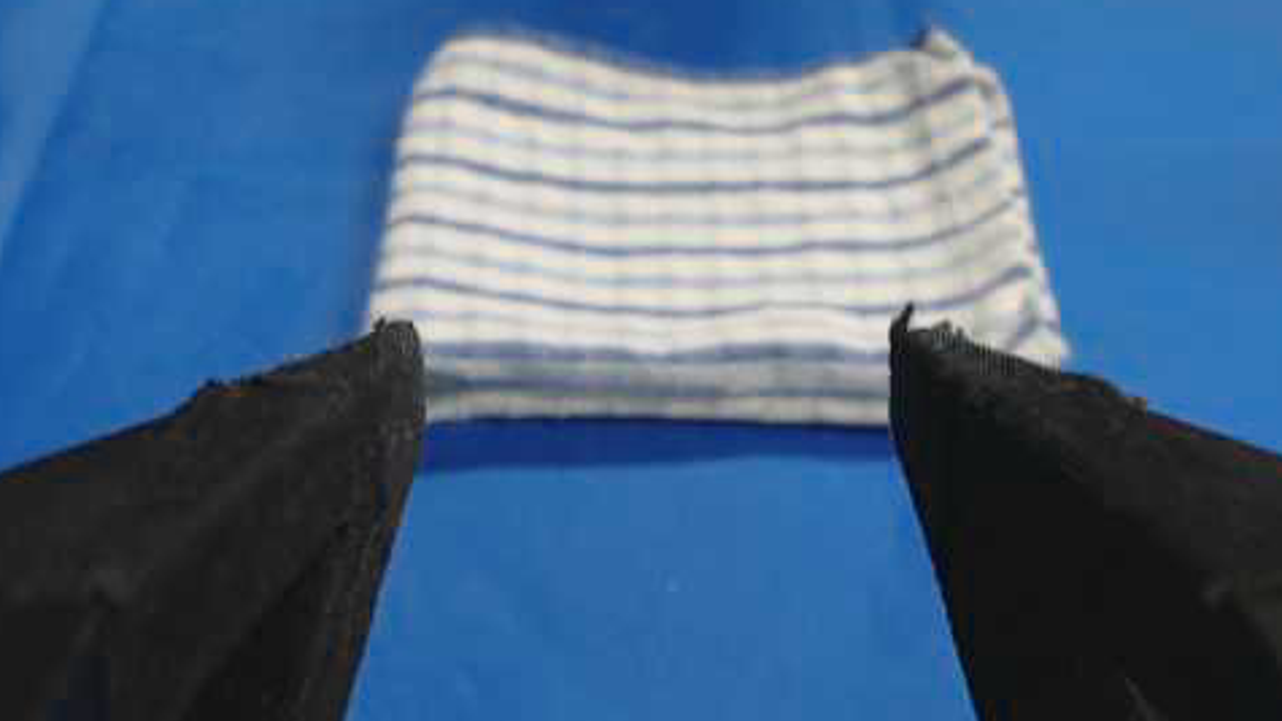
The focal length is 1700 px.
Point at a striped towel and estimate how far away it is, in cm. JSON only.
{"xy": [619, 236], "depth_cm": 47.8}
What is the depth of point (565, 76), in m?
0.520
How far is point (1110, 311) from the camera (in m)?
0.469
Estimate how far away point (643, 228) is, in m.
0.481
